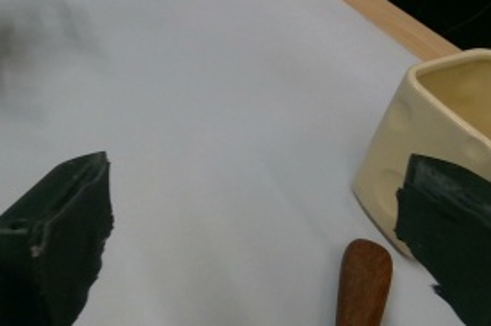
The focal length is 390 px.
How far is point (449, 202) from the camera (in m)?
0.076
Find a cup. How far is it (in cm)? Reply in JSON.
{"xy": [479, 114], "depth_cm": 25.4}
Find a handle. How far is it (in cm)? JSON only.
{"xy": [366, 260], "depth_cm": 23.7}
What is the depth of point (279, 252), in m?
0.259
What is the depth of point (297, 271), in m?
0.249
